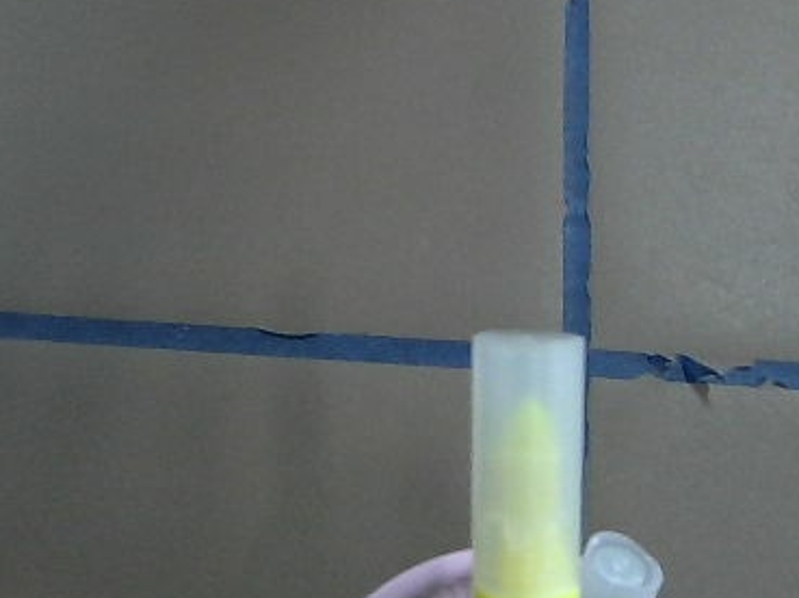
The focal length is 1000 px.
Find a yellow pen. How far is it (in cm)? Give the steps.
Location: (527, 373)
Edge pixels: (473, 574), (579, 574)
Size in the image = 579 − 473 = 106 px
Real size ≈ 1.4 cm
Depth = focal length × real size ÷ size in the image = 1000 × 1.4 ÷ 106 = 13.2 cm
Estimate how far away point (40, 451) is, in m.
0.329
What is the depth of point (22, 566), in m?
0.311
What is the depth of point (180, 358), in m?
0.343
